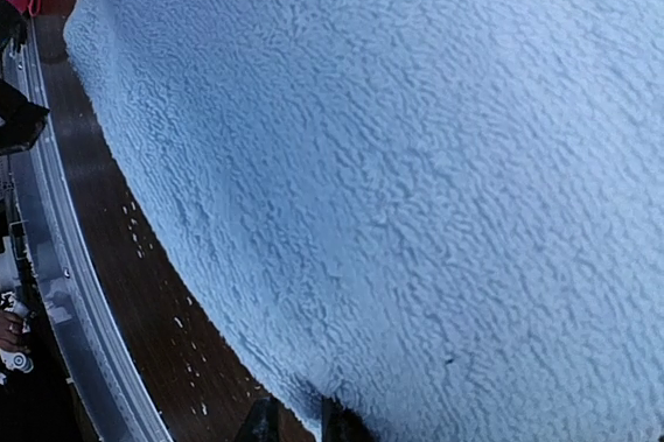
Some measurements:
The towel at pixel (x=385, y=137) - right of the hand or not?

Yes.

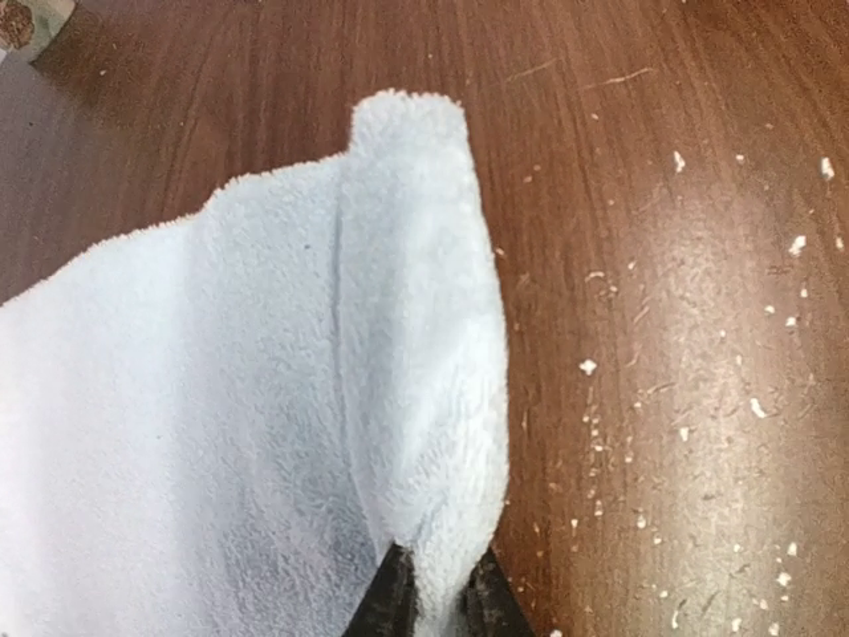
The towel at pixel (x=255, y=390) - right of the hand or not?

No.

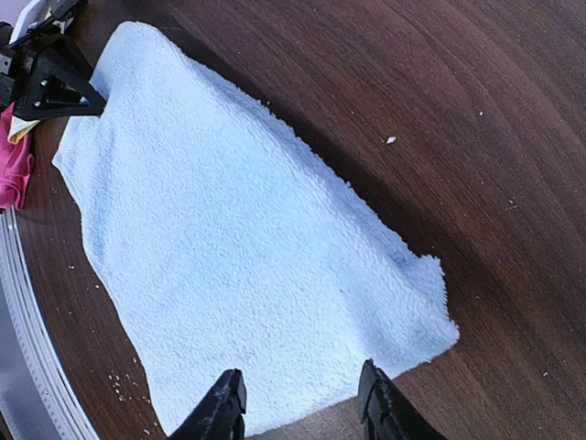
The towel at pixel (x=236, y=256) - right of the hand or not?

No.

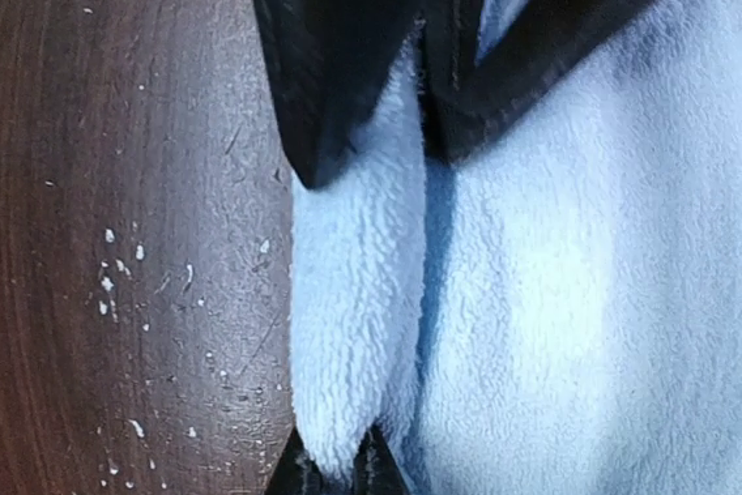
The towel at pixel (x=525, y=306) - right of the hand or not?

Yes.

